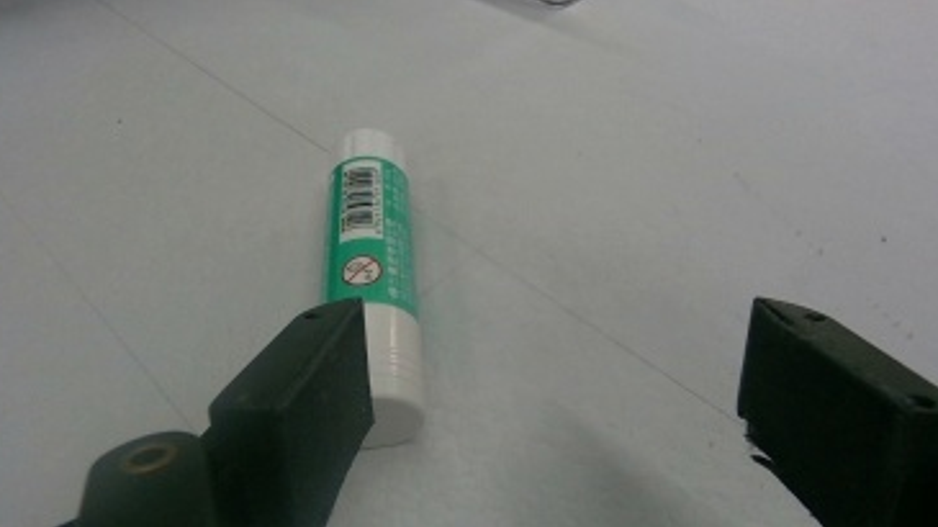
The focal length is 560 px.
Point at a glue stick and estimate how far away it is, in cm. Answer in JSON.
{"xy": [368, 263], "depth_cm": 13.9}
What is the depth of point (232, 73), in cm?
24.3
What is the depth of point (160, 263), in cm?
17.3
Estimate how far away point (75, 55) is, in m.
0.26
